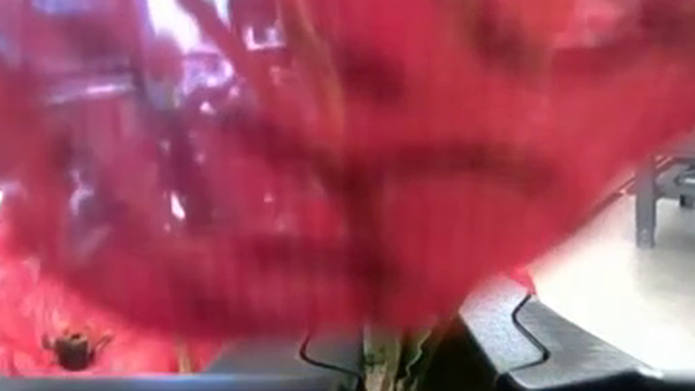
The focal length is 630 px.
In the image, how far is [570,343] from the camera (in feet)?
0.215

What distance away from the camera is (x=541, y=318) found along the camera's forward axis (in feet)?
0.234

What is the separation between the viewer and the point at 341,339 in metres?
0.069

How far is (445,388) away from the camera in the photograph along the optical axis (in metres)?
0.077
